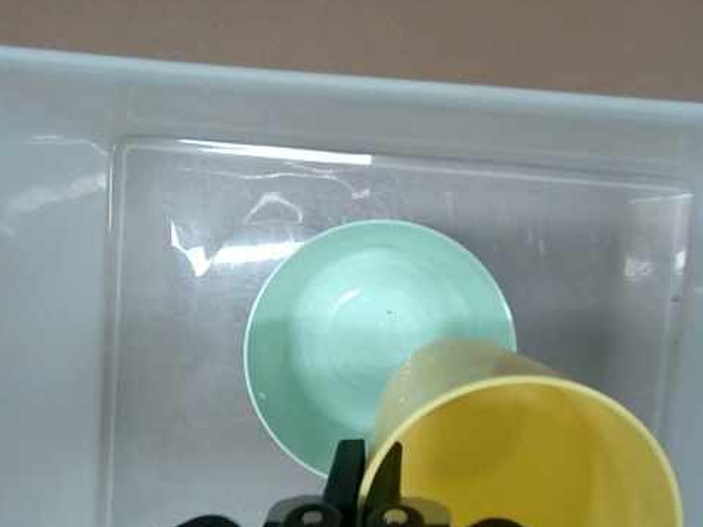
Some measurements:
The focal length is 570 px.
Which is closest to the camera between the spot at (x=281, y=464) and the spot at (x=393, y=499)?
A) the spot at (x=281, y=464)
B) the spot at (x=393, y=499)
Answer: B
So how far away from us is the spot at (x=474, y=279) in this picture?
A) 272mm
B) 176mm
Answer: A
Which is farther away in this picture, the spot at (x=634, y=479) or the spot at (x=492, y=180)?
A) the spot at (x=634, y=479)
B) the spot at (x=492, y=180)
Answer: B
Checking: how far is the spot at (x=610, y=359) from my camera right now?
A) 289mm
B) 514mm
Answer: A
